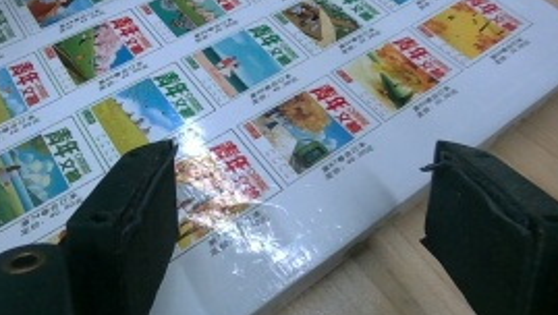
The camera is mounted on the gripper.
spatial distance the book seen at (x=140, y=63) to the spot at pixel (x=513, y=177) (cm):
12
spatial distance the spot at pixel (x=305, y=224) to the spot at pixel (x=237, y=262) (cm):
2
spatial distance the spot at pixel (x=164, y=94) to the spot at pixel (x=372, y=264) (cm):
8
